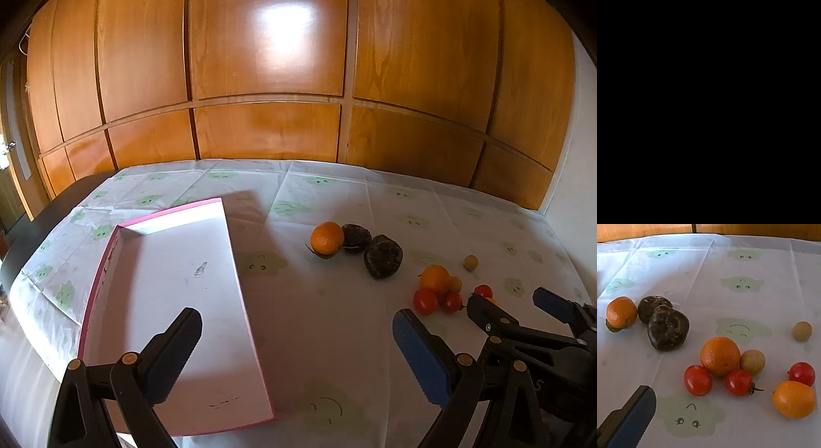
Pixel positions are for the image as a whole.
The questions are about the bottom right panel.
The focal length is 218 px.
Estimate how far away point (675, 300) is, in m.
0.302
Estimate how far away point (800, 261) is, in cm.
39.3
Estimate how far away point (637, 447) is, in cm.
15.7
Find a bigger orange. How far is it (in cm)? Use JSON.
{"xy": [719, 355], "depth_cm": 20.3}
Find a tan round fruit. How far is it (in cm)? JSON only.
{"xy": [752, 362], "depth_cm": 21.4}
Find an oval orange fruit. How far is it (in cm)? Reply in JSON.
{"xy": [794, 400], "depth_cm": 17.5}
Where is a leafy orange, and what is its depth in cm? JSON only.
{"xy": [622, 312], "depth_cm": 23.8}
